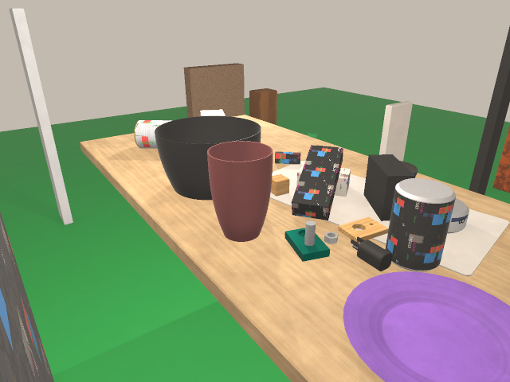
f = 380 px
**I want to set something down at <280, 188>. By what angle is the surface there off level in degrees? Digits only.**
90

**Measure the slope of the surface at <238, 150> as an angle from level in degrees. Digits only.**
90

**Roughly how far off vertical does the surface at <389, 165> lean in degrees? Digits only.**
90

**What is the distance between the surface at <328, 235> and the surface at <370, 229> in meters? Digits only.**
0.069

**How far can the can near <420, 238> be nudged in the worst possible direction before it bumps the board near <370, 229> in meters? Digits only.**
0.029

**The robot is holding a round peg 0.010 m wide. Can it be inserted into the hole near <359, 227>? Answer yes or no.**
yes

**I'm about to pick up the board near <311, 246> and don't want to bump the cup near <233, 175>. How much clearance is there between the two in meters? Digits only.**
0.036

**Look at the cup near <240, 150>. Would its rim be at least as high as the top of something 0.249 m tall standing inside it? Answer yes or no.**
no

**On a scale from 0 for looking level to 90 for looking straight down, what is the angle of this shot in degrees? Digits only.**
24

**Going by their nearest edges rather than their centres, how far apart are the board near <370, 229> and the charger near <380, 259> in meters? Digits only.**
0.013

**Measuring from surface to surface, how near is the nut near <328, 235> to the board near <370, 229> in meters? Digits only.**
0.017

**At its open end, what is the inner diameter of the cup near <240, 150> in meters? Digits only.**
0.093

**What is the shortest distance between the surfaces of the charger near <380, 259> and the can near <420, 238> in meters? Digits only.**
0.005

